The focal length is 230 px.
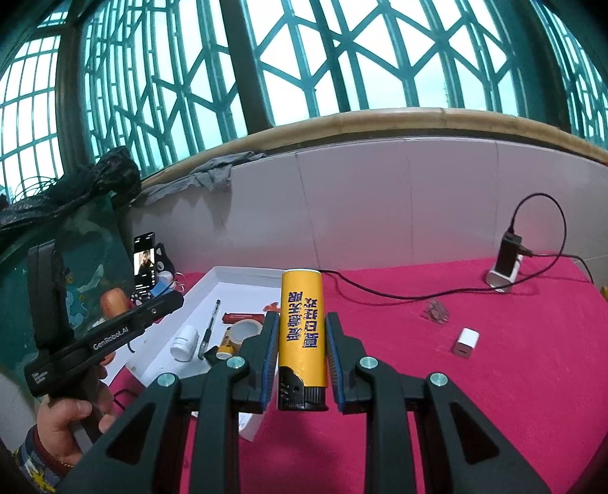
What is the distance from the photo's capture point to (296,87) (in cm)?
52.2

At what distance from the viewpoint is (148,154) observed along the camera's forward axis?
2.255 ft

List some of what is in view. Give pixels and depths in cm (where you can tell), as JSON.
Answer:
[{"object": "yellow lighter", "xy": [301, 326], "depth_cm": 10.4}, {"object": "red tablecloth", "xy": [494, 380]}]

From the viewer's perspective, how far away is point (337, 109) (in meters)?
0.518

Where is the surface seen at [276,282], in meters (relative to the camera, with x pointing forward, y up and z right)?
(0.463, -0.051, -0.049)

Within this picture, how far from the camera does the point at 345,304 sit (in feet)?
1.280

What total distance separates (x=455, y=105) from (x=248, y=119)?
55.2 centimetres

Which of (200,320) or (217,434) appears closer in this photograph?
(217,434)

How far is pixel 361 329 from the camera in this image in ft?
1.100

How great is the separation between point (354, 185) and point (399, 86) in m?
0.379

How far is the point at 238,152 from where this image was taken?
17.20 inches

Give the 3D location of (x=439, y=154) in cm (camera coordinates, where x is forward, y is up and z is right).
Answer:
(33.1, 17.9, 24.1)

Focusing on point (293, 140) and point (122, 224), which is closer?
point (293, 140)

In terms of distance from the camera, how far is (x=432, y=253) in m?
0.421

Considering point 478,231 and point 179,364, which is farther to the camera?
point 478,231

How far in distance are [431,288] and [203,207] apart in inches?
19.47

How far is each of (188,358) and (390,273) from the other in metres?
0.399

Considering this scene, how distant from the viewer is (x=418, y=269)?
424 mm
